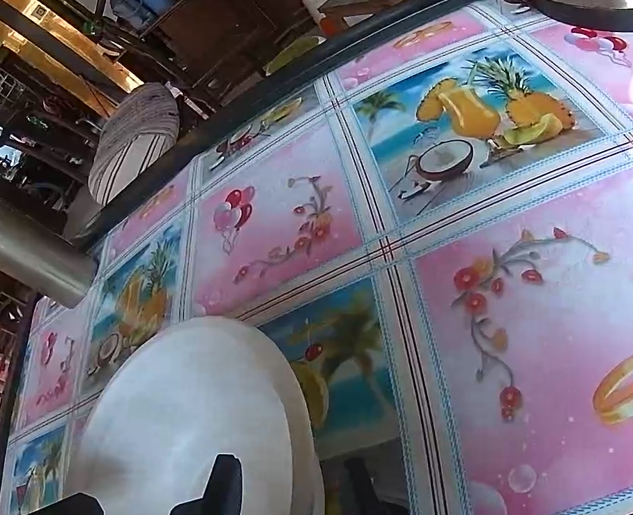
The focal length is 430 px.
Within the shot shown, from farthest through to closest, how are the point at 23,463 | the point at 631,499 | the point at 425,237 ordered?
1. the point at 23,463
2. the point at 425,237
3. the point at 631,499

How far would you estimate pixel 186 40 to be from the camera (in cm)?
242.5

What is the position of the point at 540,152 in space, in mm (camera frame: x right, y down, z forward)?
(113, -59, 195)

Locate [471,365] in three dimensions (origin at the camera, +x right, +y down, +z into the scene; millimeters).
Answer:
(61, 39, 155)

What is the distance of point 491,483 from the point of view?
124mm

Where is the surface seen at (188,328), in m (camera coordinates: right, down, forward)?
(-0.054, 0.029, 0.175)

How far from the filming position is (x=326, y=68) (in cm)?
36.3

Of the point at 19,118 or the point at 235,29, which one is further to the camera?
the point at 235,29

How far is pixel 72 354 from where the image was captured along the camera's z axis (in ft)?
1.197

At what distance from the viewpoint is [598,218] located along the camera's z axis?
0.159m

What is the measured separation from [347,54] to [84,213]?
12.586 ft

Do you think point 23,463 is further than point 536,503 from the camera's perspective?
Yes

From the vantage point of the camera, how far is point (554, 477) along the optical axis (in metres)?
0.114

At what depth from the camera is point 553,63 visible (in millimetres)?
225

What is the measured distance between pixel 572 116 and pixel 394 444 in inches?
7.61

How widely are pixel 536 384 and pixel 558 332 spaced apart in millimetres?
22

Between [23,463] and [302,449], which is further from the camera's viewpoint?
[23,463]

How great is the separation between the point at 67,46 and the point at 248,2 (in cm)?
130.4

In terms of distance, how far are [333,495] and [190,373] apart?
8.2 centimetres

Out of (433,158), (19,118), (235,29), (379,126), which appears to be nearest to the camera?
(433,158)

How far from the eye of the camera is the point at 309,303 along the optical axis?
0.725 ft

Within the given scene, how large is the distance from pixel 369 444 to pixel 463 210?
0.118m

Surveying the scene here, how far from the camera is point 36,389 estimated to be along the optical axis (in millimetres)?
383
